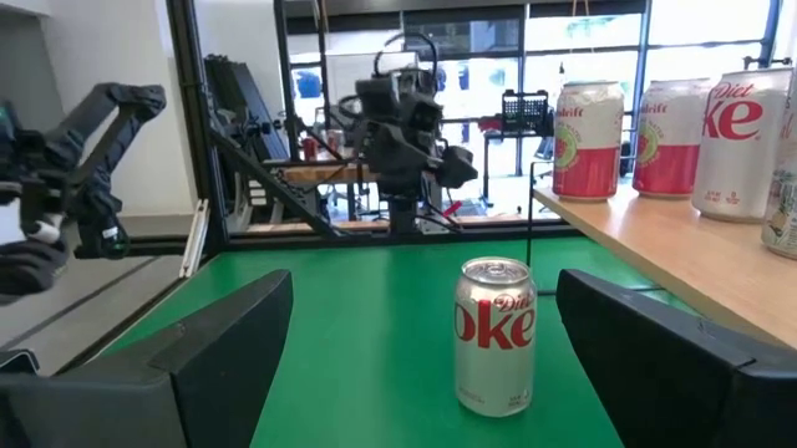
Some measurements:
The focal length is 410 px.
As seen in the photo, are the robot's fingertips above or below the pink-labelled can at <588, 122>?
The robot's fingertips appear below the pink-labelled can at <588, 122> in the photo.
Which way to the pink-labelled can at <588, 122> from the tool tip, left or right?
Hmm, right.
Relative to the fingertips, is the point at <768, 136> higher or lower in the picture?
The point at <768, 136> is higher in the picture.
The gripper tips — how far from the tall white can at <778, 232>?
11.5 inches away.
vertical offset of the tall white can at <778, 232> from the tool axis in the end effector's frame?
Go 1.7 inches down.
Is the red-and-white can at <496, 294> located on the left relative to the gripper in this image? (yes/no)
No
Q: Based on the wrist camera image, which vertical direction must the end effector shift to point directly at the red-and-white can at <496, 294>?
Nudge it down.
